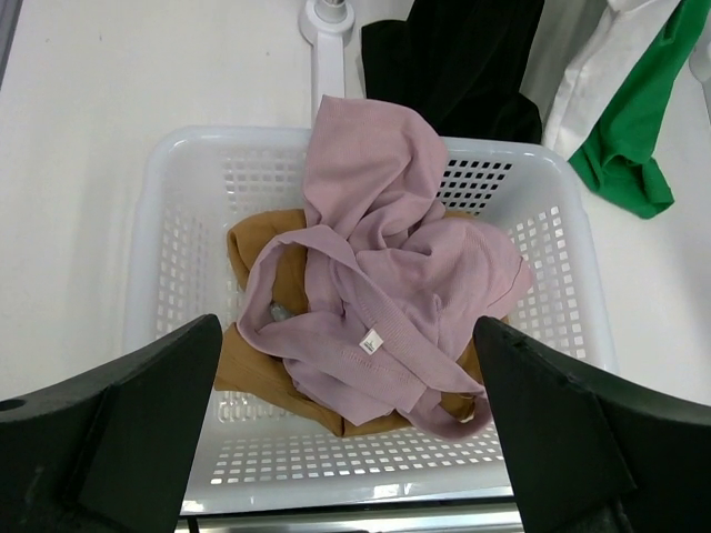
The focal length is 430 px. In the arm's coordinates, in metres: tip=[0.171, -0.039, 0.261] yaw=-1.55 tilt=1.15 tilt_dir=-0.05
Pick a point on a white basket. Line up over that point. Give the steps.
White basket: at (262, 458)
Where the gripper would land: (312, 362)
Error right in the picture ≈ -0.031 m
Error up in the picture ≈ -0.068 m
Picture right, in the arm's axes = (cos(yaw), sin(yaw)) = (cos(-1.55), sin(-1.55)) = (0.021, -1.000)
Picture up, in the arm's axes = (-sin(yaw), cos(yaw)) = (1.000, 0.021)
Move = error right × picture right + error up × picture up = -0.031 × (0.021, -1.000) + (-0.068) × (1.000, 0.021) = (-0.069, 0.030) m
Goal = tip + move = (0.171, -0.039) + (-0.069, 0.030) = (0.102, -0.009) m
Length of the move = √((-0.069)² + 0.030²) = 0.075 m
Lined up to begin with (within 0.02 m)? 0.075 ≥ 0.02, so no
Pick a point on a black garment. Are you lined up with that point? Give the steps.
Black garment: at (450, 63)
Where the gripper would land: (312, 362)
Error right in the picture ≈ 0.109 m
Error up in the picture ≈ 0.261 m
Picture right, in the arm's axes = (cos(yaw), sin(yaw)) = (cos(-1.55), sin(-1.55)) = (0.021, -1.000)
Picture up, in the arm's axes = (-sin(yaw), cos(yaw)) = (1.000, 0.021)
Move = error right × picture right + error up × picture up = 0.109 × (0.021, -1.000) + 0.261 × (1.000, 0.021) = (0.263, -0.104) m
Goal = tip + move = (0.171, -0.039) + (0.263, -0.104) = (0.434, -0.143) m
Length of the move = √(0.263² + (-0.104)²) = 0.283 m
Lined up (within 0.02 m)? 0.283 ≥ 0.02, so no
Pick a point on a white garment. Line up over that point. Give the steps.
White garment: at (630, 22)
Where the gripper would land: (312, 362)
Error right in the picture ≈ 0.246 m
Error up in the picture ≈ 0.279 m
Picture right, in the arm's axes = (cos(yaw), sin(yaw)) = (cos(-1.55), sin(-1.55)) = (0.021, -1.000)
Picture up, in the arm's axes = (-sin(yaw), cos(yaw)) = (1.000, 0.021)
Move = error right × picture right + error up × picture up = 0.246 × (0.021, -1.000) + 0.279 × (1.000, 0.021) = (0.284, -0.240) m
Goal = tip + move = (0.171, -0.039) + (0.284, -0.240) = (0.455, -0.279) m
Length of the move = √(0.284² + (-0.240)²) = 0.372 m
Lined up to begin with (within 0.02 m)? 0.372 ≥ 0.02, so no
